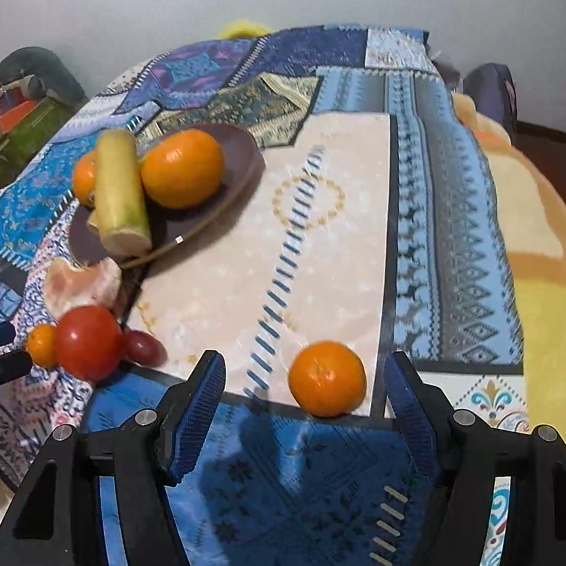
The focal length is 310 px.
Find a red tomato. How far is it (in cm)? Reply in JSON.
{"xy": [88, 335], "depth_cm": 13.8}
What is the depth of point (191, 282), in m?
0.19
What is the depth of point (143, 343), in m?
0.16
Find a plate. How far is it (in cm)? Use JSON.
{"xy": [173, 227], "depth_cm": 21.2}
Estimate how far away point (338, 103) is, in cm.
31.9
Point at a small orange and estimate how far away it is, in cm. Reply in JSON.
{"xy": [326, 378], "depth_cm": 13.1}
